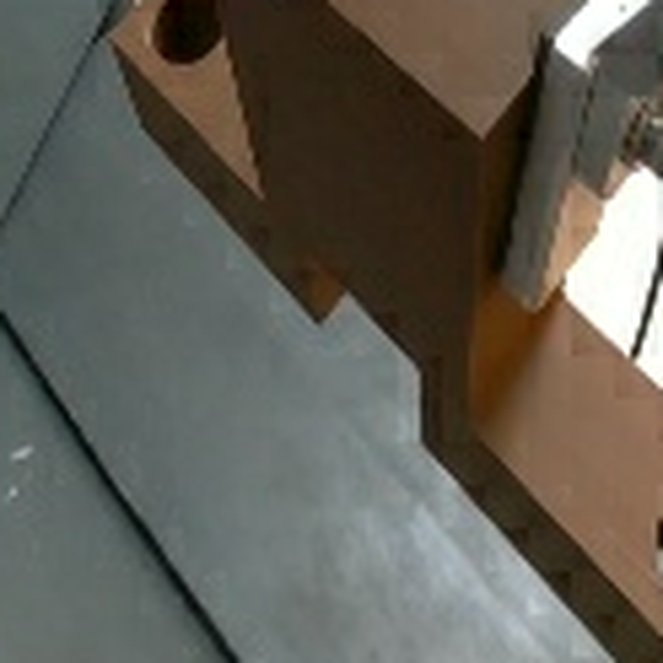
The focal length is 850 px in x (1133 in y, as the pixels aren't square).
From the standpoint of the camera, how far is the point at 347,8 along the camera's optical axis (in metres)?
0.138

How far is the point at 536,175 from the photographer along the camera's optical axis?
13.7 centimetres

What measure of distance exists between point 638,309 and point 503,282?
43.5 centimetres

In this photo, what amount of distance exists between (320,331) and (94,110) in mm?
226

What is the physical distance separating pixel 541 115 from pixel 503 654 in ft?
1.185

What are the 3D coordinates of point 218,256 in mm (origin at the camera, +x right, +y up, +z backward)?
(-75, 38, -565)

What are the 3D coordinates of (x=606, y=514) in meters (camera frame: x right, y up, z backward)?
(0.061, -0.030, -0.188)

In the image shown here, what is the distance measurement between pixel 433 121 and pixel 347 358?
39.7 centimetres

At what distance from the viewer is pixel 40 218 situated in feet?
1.922

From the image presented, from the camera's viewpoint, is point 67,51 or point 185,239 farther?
point 67,51

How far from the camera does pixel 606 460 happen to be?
19.2 centimetres

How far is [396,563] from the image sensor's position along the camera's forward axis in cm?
47.5

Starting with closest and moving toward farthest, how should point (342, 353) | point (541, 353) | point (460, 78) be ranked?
point (460, 78) < point (541, 353) < point (342, 353)

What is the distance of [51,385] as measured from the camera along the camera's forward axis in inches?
21.03

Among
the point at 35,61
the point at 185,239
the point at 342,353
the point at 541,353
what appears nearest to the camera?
the point at 541,353

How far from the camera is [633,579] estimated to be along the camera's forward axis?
0.182 metres

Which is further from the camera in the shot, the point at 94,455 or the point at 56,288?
the point at 56,288

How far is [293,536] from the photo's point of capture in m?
0.484

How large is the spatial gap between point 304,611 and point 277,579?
21 mm

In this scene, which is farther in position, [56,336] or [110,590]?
[56,336]

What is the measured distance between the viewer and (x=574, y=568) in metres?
0.193

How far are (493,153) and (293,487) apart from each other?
37.9cm

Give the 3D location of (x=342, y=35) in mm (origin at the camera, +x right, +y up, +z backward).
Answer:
(2, 38, -141)
